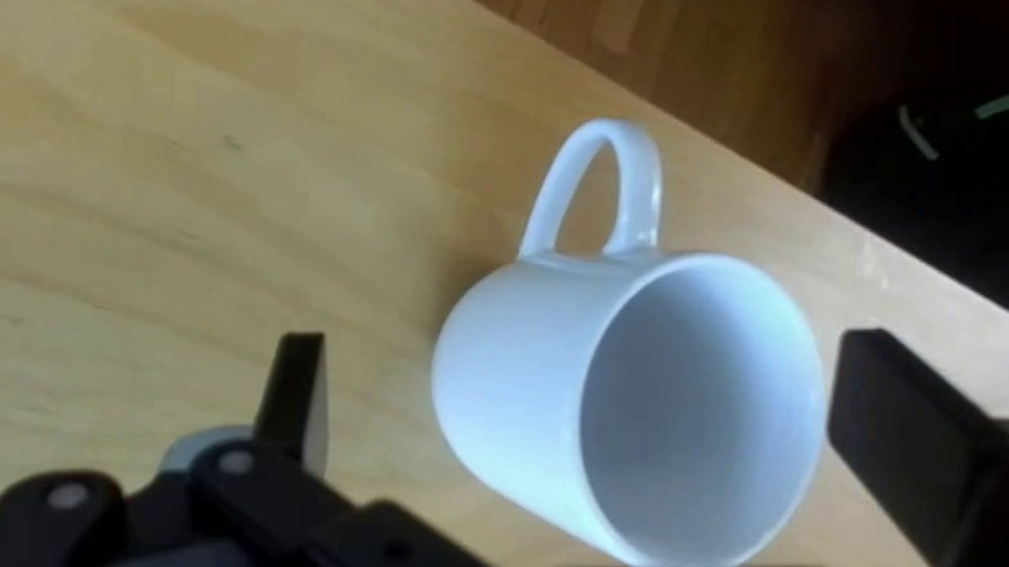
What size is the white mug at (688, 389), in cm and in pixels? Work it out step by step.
True span ≈ 10.5 cm
Edge pixels: (505, 267), (812, 472)
Span in the image = sqrt((812 - 505)^2 + (472 - 267)^2) = 369 px
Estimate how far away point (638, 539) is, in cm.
25.2
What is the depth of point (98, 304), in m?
0.279
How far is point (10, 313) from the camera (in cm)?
27.0
